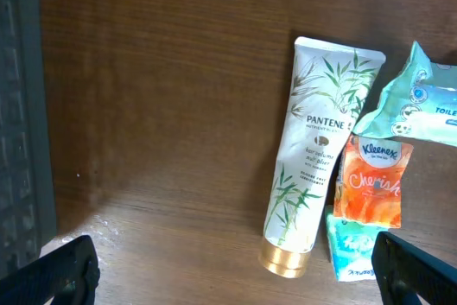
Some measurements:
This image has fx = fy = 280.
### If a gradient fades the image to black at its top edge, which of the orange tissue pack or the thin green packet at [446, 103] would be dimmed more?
the thin green packet

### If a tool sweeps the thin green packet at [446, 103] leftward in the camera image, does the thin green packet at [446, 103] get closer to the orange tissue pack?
yes

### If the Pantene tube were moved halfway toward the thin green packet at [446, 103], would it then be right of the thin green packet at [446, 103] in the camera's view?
no

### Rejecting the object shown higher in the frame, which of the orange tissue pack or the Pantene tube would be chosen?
the orange tissue pack

